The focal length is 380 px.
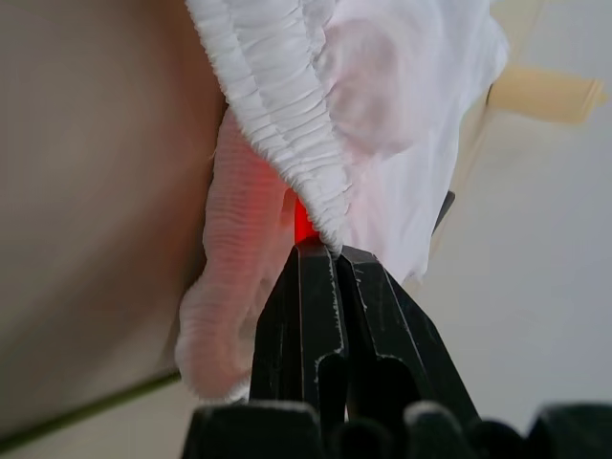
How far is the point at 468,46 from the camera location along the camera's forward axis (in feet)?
0.49

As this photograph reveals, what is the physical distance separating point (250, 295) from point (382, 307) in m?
0.05

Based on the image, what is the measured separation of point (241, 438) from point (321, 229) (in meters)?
0.04

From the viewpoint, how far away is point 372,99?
111mm

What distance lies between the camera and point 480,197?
57.6 centimetres

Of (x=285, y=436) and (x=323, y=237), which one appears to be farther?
(x=323, y=237)

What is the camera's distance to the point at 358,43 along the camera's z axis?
105mm

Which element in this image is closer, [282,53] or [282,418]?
[282,418]

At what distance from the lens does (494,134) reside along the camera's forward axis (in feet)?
1.88

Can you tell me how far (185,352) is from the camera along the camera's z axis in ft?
0.36

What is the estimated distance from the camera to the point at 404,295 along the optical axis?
6.8cm

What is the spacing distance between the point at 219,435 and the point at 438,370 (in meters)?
0.03

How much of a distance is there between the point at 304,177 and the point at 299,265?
0.062 ft

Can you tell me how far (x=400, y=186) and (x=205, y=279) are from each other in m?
0.12

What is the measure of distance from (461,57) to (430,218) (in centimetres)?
11.0

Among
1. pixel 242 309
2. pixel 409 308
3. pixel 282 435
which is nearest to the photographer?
pixel 282 435

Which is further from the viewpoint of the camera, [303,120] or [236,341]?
[236,341]

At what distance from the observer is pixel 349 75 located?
10.5 centimetres

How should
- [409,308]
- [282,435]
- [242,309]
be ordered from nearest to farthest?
1. [282,435]
2. [409,308]
3. [242,309]

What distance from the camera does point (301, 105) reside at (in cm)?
7.7

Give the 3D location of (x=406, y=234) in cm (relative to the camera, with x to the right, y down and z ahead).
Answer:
(6.1, 0.3, 21.8)

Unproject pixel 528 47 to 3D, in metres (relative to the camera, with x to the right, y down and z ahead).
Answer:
(0.333, -0.266, 0.547)

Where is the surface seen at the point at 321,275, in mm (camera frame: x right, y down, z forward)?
(4, 9, 71)
